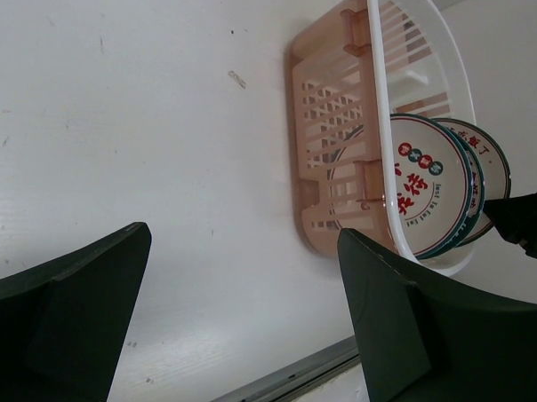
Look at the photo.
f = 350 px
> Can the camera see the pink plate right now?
no
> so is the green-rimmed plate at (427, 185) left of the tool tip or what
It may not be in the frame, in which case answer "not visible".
no
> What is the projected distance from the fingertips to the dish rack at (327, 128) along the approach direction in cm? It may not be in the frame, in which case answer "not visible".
about 27.0cm
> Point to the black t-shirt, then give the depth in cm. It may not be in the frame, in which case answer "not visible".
not visible
